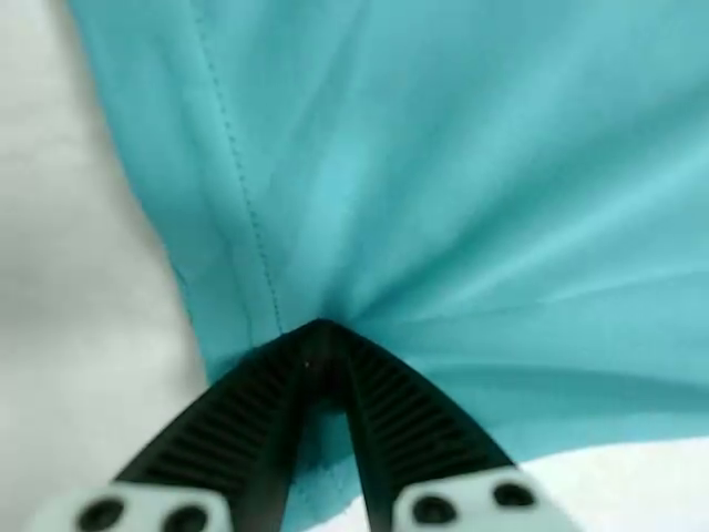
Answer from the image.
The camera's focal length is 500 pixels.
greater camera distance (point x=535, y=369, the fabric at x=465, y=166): point x=535, y=369
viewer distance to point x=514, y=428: 138 mm
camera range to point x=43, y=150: 100 mm
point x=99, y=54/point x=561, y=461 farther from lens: point x=561, y=461
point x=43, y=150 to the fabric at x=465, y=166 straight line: 87 mm
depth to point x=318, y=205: 108 mm
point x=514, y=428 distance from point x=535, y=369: 17 mm
